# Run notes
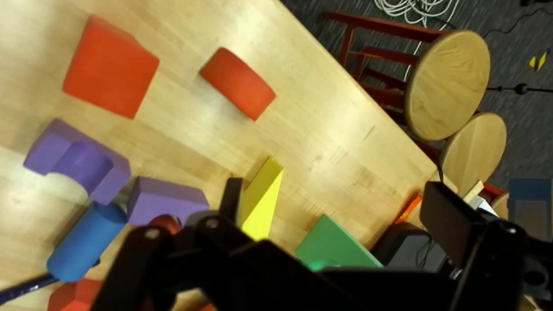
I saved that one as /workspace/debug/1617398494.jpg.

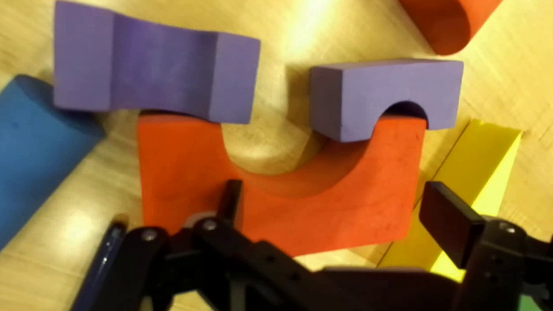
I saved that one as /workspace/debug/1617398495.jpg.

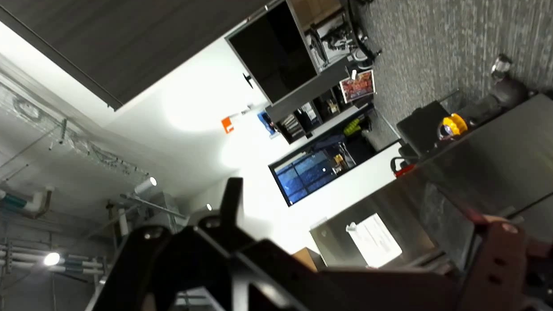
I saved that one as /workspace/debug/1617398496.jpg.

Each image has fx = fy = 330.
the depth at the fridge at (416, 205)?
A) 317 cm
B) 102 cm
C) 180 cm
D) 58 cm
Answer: C)
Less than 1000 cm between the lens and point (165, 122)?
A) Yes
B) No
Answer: A)
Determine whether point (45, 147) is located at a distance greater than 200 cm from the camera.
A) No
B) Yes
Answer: B)
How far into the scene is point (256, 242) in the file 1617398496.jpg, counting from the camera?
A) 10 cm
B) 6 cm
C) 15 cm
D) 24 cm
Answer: A)
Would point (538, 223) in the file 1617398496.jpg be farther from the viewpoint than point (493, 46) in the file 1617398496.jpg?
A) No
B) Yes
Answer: A)
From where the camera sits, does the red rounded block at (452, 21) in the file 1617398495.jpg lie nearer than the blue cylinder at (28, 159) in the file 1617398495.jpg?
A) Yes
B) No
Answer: B)
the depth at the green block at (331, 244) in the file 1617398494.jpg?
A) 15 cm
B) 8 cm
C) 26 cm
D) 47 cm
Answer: D)
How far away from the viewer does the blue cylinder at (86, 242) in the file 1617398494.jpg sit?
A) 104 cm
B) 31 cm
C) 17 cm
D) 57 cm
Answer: B)
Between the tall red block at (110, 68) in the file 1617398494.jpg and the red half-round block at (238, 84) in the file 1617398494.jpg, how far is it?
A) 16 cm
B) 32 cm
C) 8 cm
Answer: A)
